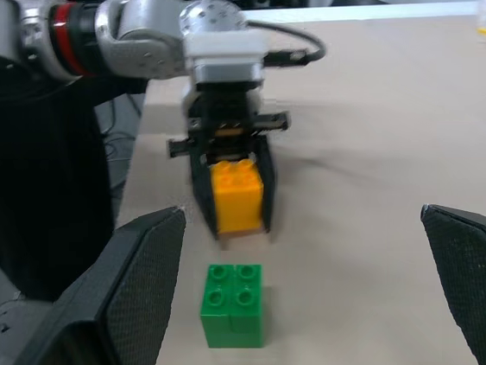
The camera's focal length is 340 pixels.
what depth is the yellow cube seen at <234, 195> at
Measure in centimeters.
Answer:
Approximately 22.7 cm.
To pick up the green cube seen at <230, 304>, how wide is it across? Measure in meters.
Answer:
That'd be about 0.030 m.
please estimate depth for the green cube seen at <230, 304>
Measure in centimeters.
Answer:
Roughly 16.9 cm from the viewpoint.
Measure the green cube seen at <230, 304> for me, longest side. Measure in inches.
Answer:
That's around 1.7 in.
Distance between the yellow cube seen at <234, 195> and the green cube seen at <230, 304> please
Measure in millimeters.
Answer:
78 mm
